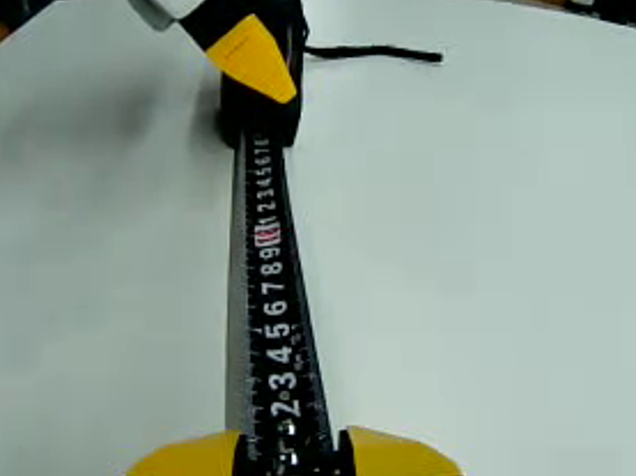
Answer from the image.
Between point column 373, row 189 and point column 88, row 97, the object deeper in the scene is point column 88, row 97.
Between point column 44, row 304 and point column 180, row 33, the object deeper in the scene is point column 180, row 33.
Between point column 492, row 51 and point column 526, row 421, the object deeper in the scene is point column 492, row 51.
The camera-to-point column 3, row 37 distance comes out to 0.859 meters.
